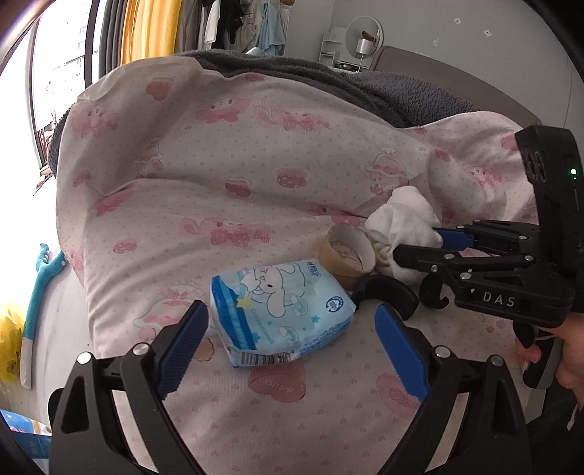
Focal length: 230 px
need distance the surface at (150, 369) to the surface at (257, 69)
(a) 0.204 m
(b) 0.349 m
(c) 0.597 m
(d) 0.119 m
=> (b)
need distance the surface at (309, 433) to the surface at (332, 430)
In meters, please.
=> 0.012 m
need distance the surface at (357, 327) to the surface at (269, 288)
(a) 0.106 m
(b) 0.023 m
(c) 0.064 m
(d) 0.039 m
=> (c)
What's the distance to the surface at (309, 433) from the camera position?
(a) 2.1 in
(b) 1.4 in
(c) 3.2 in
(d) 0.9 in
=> (c)
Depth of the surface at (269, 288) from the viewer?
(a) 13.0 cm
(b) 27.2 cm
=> (a)
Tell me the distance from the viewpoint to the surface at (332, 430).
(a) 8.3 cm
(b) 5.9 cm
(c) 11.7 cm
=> (a)
